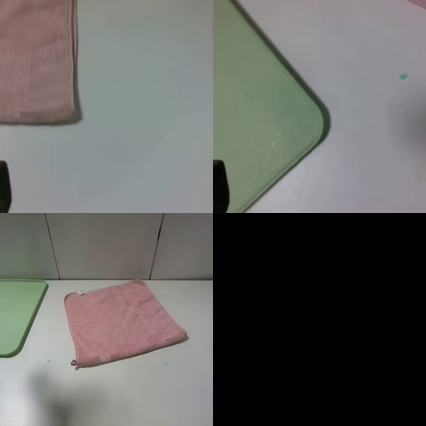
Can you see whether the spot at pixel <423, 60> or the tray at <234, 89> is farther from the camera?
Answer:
The tray at <234, 89> sits farther back.
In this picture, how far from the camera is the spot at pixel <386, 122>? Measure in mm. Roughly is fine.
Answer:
About 327 millimeters from the camera.
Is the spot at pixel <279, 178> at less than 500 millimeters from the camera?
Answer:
yes
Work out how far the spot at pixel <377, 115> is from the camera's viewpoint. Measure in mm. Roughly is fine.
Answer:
It's 330 millimeters away.
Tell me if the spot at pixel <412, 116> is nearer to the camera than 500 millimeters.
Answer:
yes
